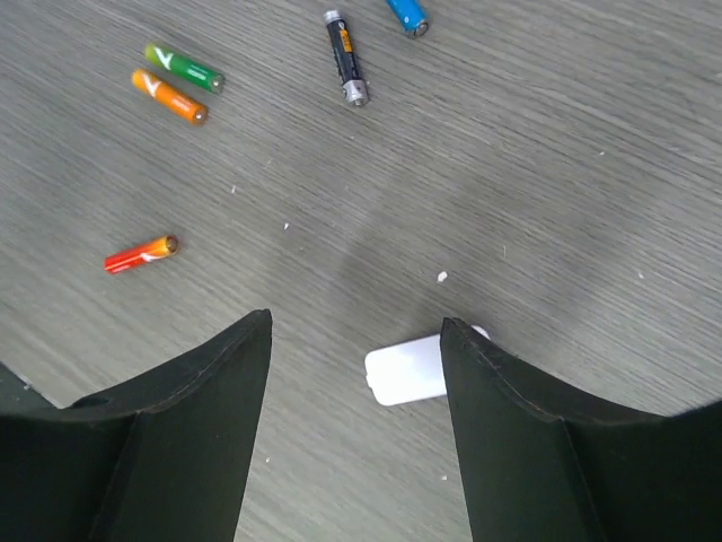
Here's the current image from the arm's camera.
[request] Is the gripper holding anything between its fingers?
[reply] No, nothing is held between them.
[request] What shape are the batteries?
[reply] They are small cylinders.
[request] Based on this photo, what's the distance between the point at 412,369 and pixel 157,507? [m]
[reply] 0.147 m
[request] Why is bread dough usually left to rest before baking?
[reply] So the yeast can make it rise.
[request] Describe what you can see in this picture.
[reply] Several small batteries in different colours lie scattered on a grey wood-grain surface, along with a few tiny white specks. Two dark gripper fingers reach in from the bottom, and a white object is partly hidden behind the right one.
